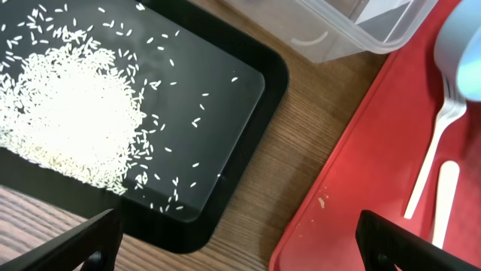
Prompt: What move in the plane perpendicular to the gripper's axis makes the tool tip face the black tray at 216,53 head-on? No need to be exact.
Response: left: 23 mm / up: 41 mm

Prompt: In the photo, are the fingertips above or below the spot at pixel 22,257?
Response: above

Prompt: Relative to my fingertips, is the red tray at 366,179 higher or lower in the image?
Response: higher

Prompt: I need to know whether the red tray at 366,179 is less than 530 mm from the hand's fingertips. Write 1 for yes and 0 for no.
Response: 1

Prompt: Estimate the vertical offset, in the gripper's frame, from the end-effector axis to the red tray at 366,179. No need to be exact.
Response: down: 87 mm

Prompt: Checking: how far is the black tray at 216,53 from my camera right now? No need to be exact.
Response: about 228 mm

